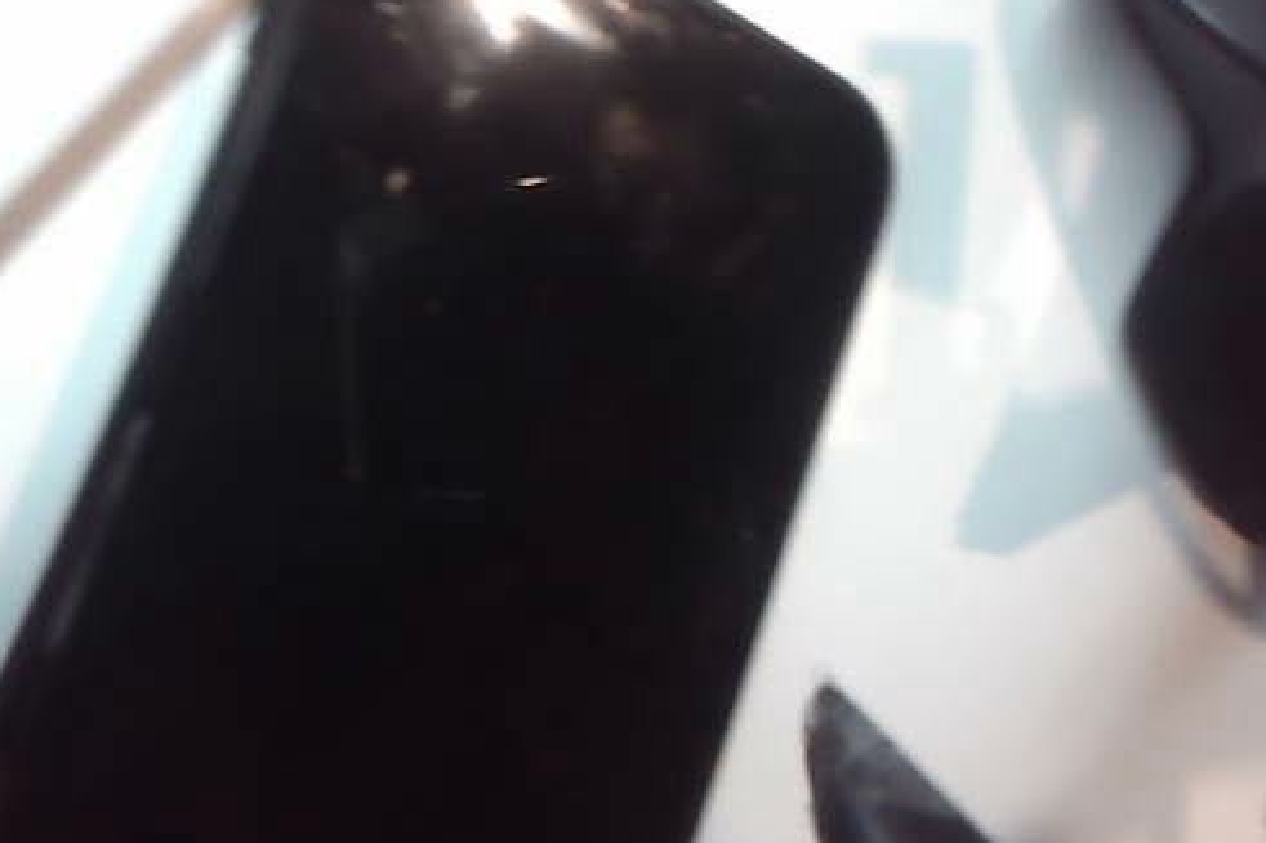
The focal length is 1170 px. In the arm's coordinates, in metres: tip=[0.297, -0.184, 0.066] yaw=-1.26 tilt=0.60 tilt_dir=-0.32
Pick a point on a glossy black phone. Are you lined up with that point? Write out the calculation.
Glossy black phone: at (395, 612)
Going straight down, the gripper lands at: (306, 623)
Error right in the picture ~ 0.010 m
Error up in the picture ~ 0.000 m
Picture right, in the arm's axes = (cos(yaw), sin(yaw)) = (cos(-1.26), sin(-1.26)) = (0.306, -0.952)
Picture up, in the arm's axes = (-sin(yaw), cos(yaw)) = (0.952, 0.306)
Move = error right * picture right + error up * picture up = 0.010 * (0.306, -0.952) + 0.000 * (0.952, 0.306) = (0.003, -0.010) m
Target = tip + move = (0.297, -0.184) + (0.003, -0.010) = (0.300, -0.194) m
Length of the move = sqrt(0.003**2 + (-0.010)**2) = 0.010 m
Lined up (within 0.02 m)? 0.010 < 0.02, so yes
